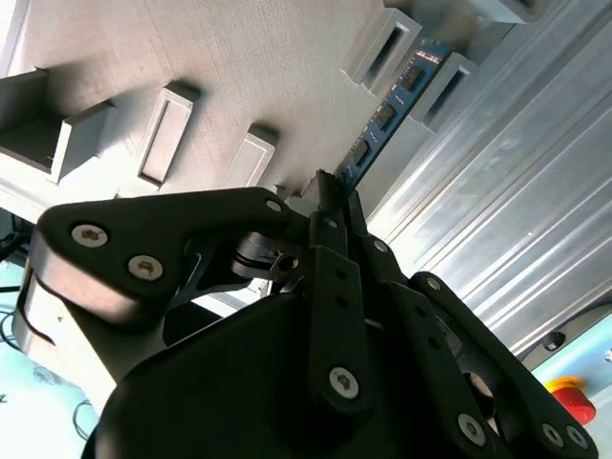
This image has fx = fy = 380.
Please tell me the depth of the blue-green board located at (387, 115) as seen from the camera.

roughly 14.4 centimetres

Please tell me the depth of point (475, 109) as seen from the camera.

roughly 20.8 centimetres

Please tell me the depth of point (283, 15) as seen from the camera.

roughly 18.0 centimetres

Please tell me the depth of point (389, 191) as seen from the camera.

roughly 23.3 centimetres

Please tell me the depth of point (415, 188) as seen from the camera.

roughly 23.3 centimetres

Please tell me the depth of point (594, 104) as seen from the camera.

roughly 20.7 centimetres

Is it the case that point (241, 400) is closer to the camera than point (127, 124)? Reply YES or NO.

YES

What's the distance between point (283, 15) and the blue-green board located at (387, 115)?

roughly 8.0 centimetres

